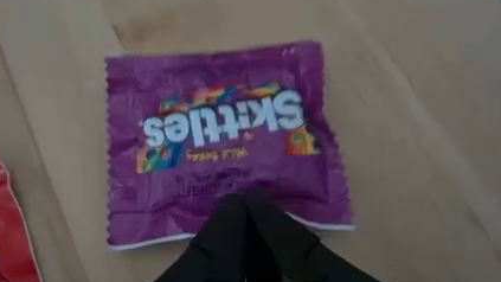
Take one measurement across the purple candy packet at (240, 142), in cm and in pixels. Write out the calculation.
Real span ≈ 8.0 cm
Endpoints: (107, 154), (334, 134)
Span in the image = √((334 − 107)² + (154 − 134)²) = 228 px
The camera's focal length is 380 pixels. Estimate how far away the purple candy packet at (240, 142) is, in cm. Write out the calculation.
Distance = focal length × real span / span in the image = 380 × 8.0 / 228 = 13.3 cm
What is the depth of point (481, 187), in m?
0.13
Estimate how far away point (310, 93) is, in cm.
13.7
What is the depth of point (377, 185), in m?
0.14
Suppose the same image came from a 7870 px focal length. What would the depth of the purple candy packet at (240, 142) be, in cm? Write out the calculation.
Distance = focal length × real span / span in the image = 7870 × 8.0 / 228 = 276.1 cm
